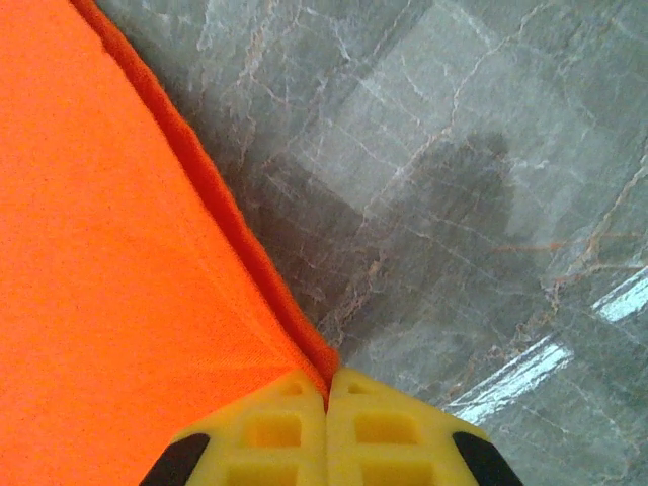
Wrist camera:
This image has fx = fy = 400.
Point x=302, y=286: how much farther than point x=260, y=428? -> around 3.2 inches
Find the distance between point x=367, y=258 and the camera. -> around 5.6 inches
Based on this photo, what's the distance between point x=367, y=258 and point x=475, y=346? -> around 1.9 inches
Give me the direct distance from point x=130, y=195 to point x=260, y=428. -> around 4.6 inches
